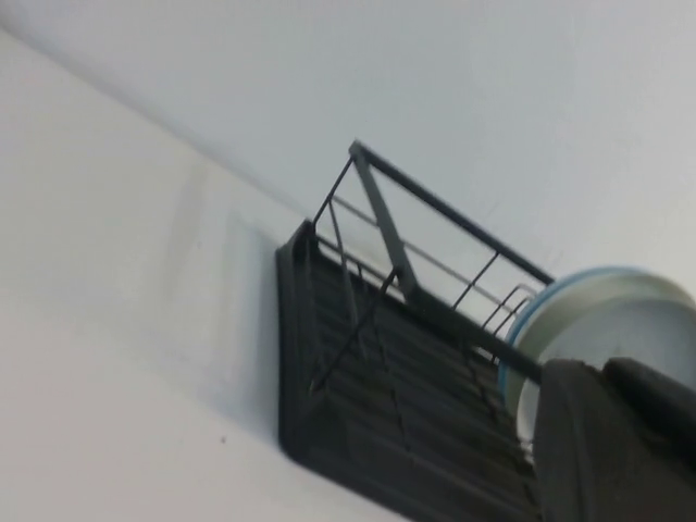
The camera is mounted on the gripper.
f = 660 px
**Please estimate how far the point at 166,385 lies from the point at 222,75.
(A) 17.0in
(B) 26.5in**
A

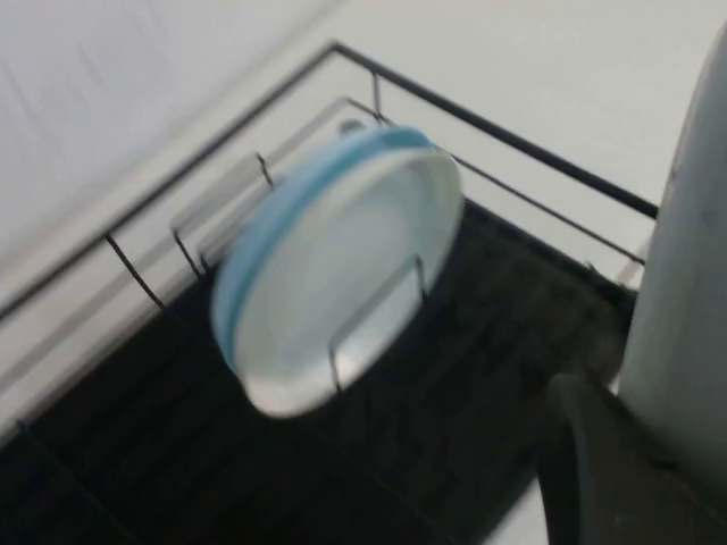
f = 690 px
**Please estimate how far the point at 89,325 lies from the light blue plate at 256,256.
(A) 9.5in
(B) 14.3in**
A

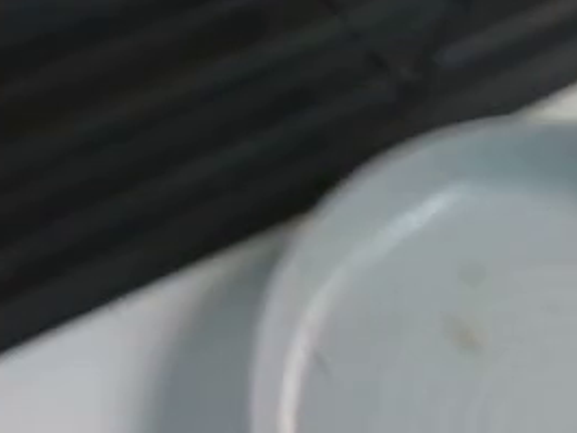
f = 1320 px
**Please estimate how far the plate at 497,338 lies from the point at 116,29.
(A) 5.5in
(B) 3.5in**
A

